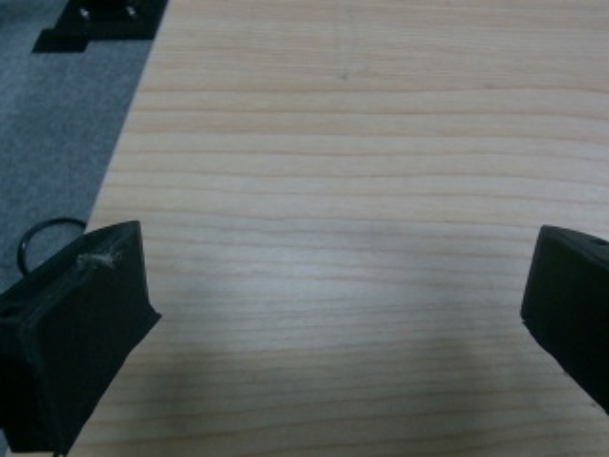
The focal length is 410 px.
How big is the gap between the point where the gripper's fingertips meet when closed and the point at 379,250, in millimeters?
20

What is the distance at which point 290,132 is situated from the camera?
0.491ft

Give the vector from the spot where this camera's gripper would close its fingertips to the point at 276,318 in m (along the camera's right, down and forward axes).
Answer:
(-0.015, 0.018, 0.003)

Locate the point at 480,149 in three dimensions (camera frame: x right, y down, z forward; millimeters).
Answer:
(61, -27, 143)

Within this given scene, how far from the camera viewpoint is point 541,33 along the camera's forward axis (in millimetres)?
172

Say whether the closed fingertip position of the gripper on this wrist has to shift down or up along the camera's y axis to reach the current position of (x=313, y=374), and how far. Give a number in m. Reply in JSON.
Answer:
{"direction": "down", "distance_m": 0.031}

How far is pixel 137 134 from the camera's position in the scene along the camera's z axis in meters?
0.15

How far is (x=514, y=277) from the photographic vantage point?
12.0 centimetres

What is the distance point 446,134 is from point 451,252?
0.05m

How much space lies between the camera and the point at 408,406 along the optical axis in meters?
0.10

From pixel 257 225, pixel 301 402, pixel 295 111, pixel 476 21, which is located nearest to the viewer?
pixel 301 402

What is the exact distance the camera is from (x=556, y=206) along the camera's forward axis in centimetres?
13.1

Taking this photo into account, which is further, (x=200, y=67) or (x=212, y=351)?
(x=200, y=67)

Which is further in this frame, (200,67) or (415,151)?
(200,67)

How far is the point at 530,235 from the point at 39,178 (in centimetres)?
72.0

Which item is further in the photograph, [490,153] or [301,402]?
[490,153]

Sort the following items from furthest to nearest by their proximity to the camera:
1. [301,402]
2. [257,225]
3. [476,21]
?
[476,21] > [257,225] > [301,402]

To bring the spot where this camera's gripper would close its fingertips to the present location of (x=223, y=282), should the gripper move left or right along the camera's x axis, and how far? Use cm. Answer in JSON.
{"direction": "left", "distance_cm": 3.2}

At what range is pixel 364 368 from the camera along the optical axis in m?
0.11

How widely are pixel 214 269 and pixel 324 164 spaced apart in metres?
0.05

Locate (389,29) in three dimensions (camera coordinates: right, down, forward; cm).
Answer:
(3.6, -8.5, 17.6)

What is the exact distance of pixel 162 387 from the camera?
0.11m

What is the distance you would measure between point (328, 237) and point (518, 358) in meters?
0.06

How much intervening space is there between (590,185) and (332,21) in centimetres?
12.0

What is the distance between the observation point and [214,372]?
0.362ft

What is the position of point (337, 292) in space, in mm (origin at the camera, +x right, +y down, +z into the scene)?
(10, 18, 120)

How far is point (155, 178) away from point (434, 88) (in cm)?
10.9
